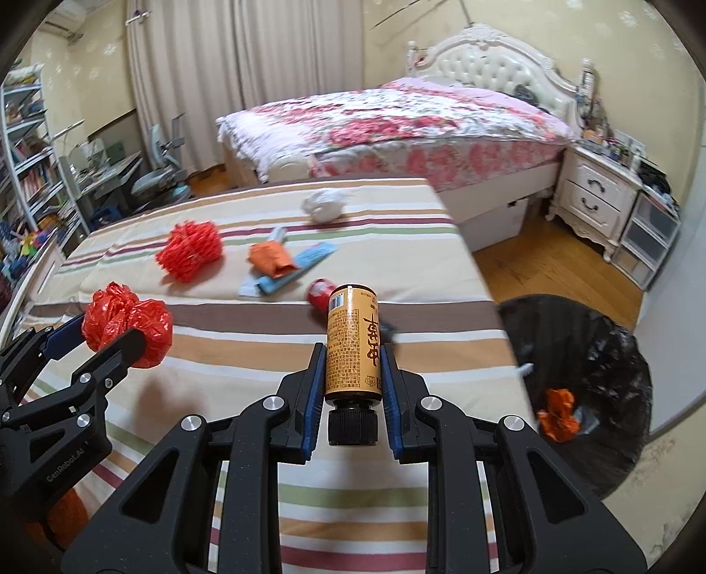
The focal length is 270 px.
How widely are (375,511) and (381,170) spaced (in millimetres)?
696

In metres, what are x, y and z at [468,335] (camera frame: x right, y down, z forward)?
(0.083, 0.036, 0.182)

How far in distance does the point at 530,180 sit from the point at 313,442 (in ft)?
4.86

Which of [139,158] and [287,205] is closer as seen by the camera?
[287,205]

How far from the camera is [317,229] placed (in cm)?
29.6

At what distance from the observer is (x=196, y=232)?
9.44 inches

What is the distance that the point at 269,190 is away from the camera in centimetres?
39.2

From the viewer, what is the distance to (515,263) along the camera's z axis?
1157 mm

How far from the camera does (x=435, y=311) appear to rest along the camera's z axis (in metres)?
0.20

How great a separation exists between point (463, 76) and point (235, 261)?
250.0 centimetres

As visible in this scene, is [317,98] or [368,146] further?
[317,98]

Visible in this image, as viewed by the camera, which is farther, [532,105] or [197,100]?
[197,100]

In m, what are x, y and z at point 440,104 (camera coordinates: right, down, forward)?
(0.448, -0.935, 1.133)

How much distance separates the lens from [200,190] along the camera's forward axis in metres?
2.18

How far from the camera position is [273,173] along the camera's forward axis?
1.653 feet

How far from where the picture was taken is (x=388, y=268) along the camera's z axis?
239mm

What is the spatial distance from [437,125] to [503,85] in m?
1.54
